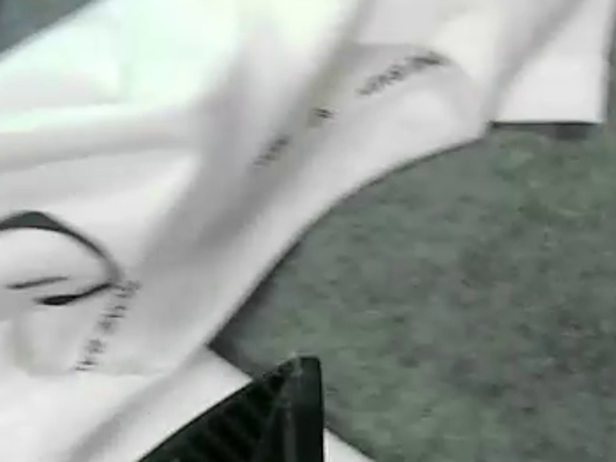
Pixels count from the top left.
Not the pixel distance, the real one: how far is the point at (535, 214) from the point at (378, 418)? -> About 6.6 cm
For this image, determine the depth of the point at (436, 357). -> About 20.2 cm
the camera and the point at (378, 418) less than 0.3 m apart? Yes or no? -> Yes
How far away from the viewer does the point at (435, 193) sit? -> About 20.0 cm
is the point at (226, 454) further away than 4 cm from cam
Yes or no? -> Yes
